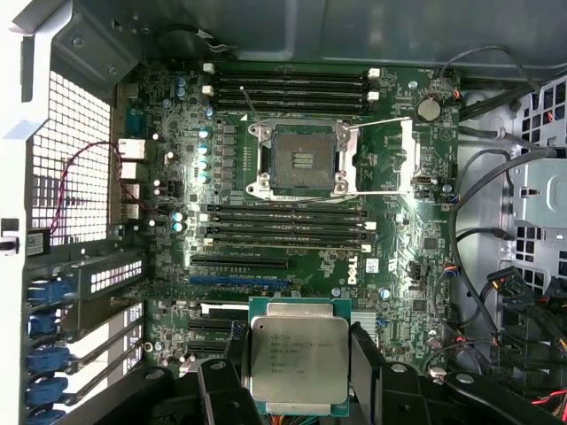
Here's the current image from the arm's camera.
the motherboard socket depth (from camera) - 32.4 cm
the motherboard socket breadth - 8.8 cm
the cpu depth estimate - 15.2 cm
